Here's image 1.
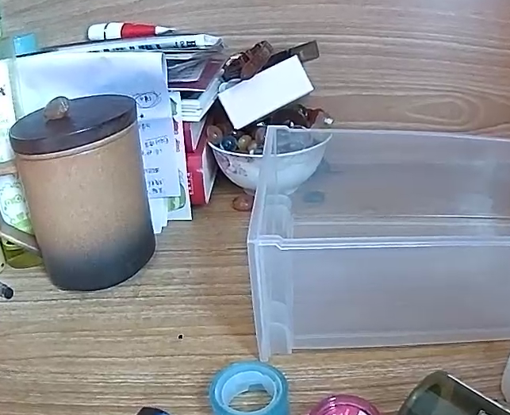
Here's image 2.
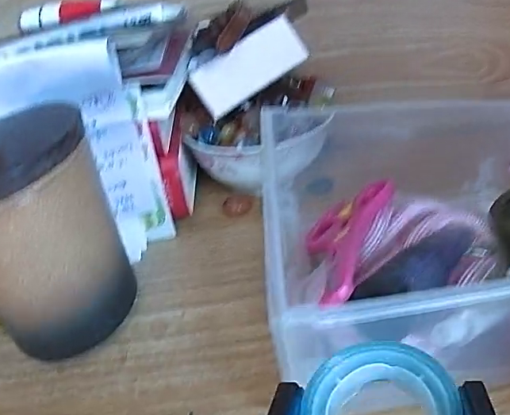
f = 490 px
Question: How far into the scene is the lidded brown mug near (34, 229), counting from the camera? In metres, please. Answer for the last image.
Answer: Approx. 0.208 meters

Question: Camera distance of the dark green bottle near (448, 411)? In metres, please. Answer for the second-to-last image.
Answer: Approx. 0.172 meters

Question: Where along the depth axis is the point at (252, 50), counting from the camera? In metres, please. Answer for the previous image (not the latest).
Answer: Approx. 0.398 meters

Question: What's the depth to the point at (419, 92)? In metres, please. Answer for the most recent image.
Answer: Approx. 0.395 meters

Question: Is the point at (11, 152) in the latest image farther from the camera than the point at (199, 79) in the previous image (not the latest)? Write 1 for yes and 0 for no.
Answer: 0

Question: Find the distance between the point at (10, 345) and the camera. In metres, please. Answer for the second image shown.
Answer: Approx. 0.269 meters

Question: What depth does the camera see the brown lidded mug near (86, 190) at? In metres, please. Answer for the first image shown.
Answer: Approx. 0.293 meters

